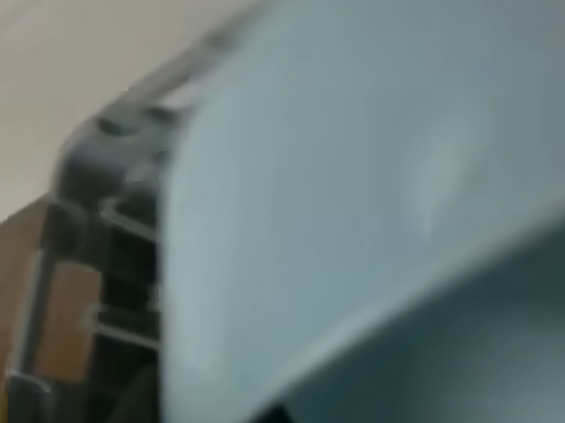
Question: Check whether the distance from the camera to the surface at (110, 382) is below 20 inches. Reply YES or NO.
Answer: YES

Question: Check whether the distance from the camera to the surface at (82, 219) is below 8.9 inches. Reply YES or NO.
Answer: NO

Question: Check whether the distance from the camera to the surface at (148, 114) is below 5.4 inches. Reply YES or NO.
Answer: NO

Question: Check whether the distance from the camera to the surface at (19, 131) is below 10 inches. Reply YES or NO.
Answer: NO

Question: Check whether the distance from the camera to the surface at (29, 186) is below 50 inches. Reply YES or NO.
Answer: YES

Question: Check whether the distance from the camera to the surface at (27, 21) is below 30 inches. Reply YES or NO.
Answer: YES

